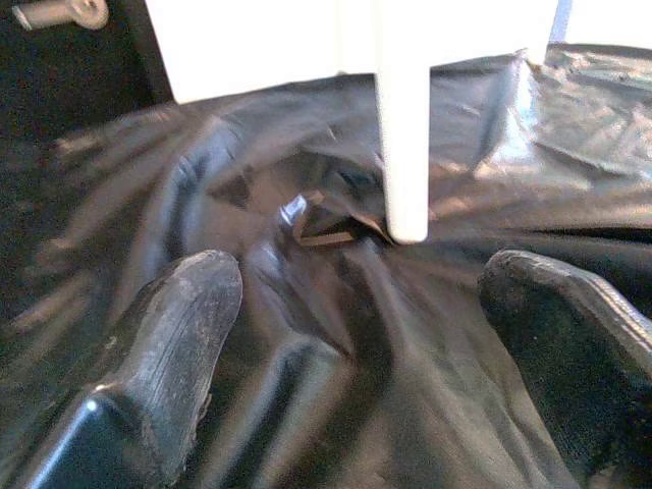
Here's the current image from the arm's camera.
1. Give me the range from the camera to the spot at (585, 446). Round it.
7 centimeters
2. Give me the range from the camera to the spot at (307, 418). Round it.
14 centimeters
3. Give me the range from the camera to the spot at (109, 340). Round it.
6 centimeters
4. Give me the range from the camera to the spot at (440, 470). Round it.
12 centimeters
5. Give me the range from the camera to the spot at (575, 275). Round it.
7 centimeters
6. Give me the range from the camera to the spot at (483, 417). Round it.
13 centimeters
